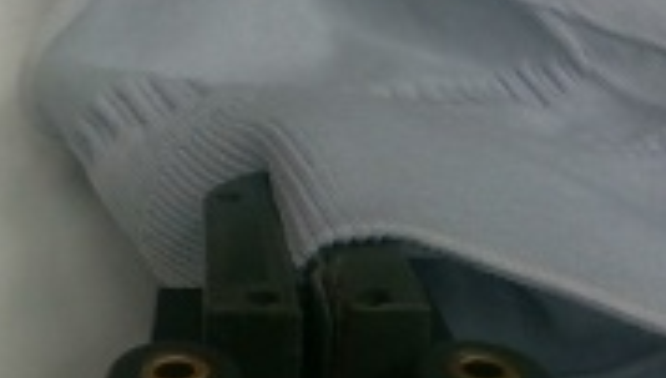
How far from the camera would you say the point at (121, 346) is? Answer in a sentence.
The distance from the camera to the point at (121, 346) comes out to 18.4cm.
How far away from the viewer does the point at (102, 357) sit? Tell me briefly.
The point at (102, 357) lies at roughly 18.1cm from the camera.
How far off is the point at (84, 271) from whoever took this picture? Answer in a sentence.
The range from the camera to the point at (84, 271) is 19.5cm.
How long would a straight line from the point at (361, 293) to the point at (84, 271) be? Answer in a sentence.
The point at (361, 293) and the point at (84, 271) sit about 12.9cm from each other.
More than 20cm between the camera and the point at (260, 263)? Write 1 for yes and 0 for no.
0
